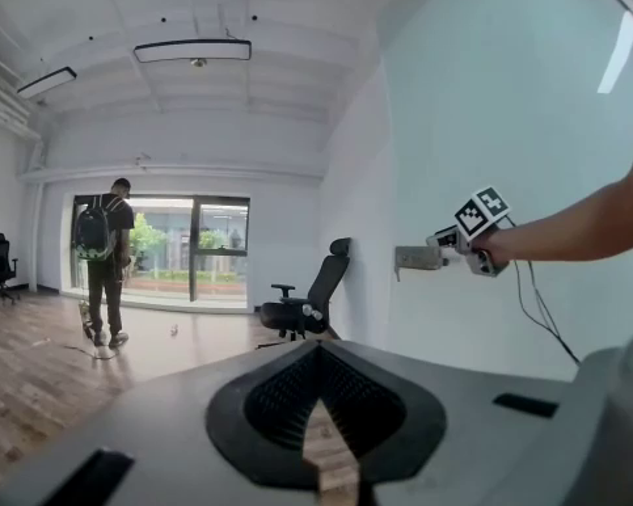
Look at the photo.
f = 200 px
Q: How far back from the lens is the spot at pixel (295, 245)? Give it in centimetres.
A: 296.9 centimetres
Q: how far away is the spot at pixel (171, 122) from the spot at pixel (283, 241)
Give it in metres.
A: 2.625 metres
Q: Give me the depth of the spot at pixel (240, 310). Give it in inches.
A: 113.0 inches
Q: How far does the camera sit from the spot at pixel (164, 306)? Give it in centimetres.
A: 253.4 centimetres
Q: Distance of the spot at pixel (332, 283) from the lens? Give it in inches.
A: 67.5 inches
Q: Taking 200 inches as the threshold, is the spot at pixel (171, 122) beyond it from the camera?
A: no
